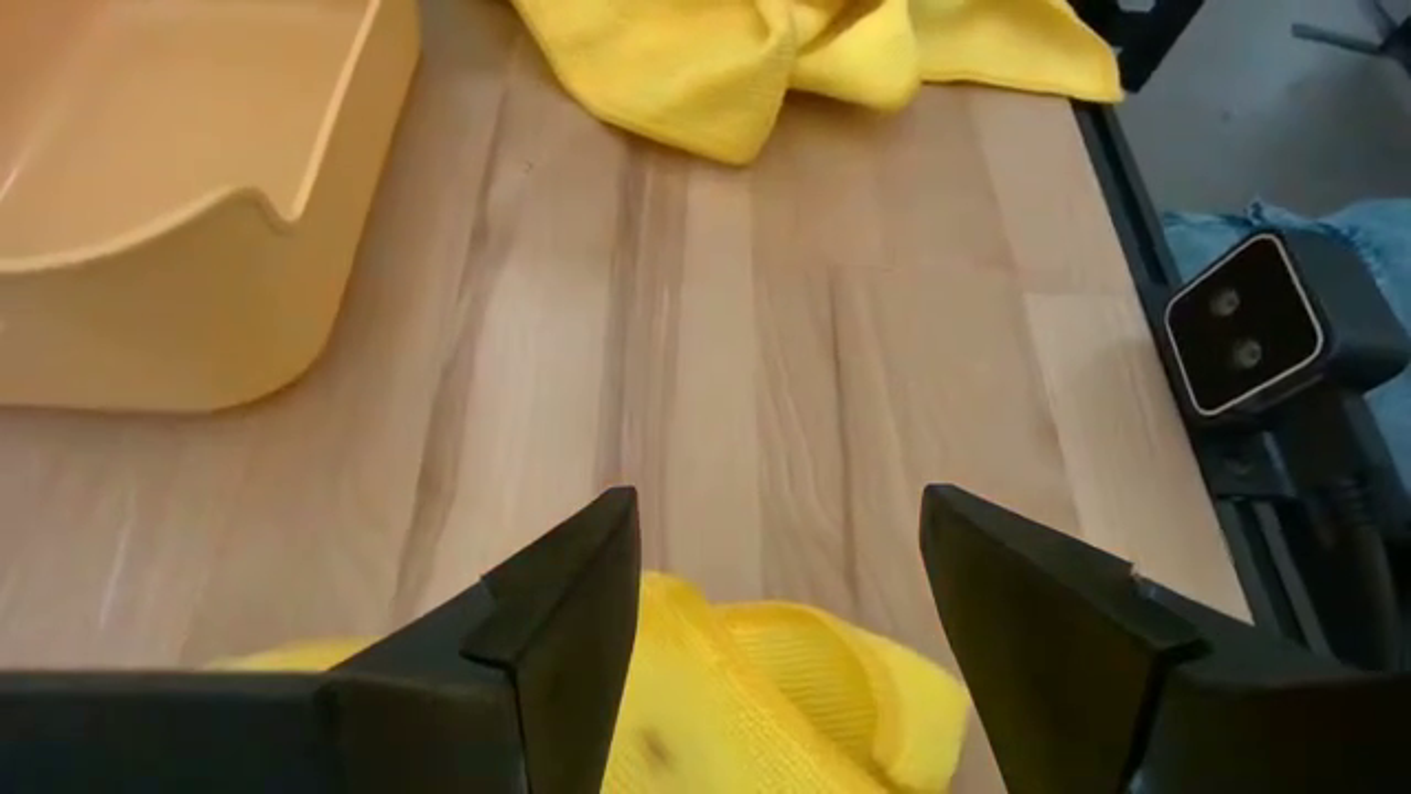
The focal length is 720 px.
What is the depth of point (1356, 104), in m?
1.554
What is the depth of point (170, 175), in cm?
24.0
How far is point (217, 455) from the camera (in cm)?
19.9
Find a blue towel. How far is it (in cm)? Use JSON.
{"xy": [1370, 223], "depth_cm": 46.5}
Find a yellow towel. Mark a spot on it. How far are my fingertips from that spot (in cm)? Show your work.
Where the fingertips would meet: pixel (777, 529), depth ≈ 11.0 cm
Yellow towel: pixel (677, 67), depth ≈ 26.0 cm
Forward = object depth − fingertip depth = 26.0 − 11.0 = 15.0 cm
Right of the fingertips ≈ -2.2 cm
Down from the fingertips ≈ -14.2 cm
Distance = √(forward² + right² + down²) = √(15.0² + (-2.2)² + (-14.2)²) = 20.8 cm
